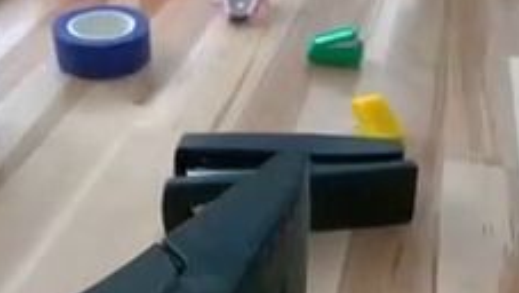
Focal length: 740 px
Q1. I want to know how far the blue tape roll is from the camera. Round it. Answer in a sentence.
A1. In camera coordinates, the blue tape roll has a depth of 48 cm.

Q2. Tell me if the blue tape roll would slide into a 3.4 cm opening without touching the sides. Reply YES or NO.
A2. NO

